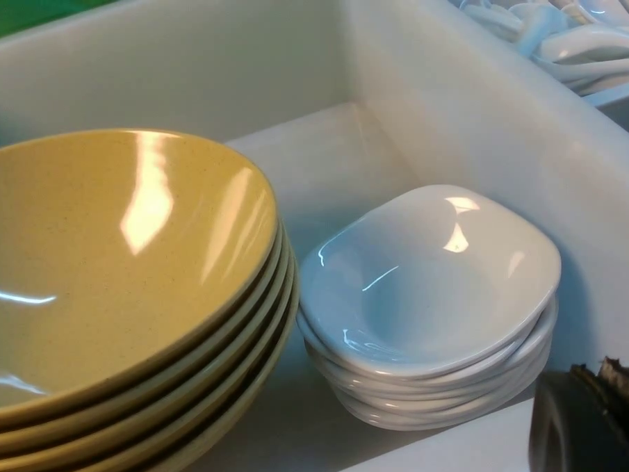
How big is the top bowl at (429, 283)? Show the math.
Physical span: about 12.4 cm
Edge pixels: (331, 349), (525, 220)
Span in pixels = sqrt((525 - 331)^2 + (349 - 220)^2) = 233 px
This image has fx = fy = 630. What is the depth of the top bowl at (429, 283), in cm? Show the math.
Distance from the camera = focal length * physical span / span in pixels = 630 * 12.4 / 233 = 33.5 cm
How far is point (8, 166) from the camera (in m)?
0.35
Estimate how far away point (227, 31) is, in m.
0.55
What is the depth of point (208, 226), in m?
0.34
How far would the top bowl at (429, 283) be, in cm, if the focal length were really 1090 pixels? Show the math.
Distance from the camera = focal length * physical span / span in pixels = 1090 * 12.4 / 233 = 58.0 cm
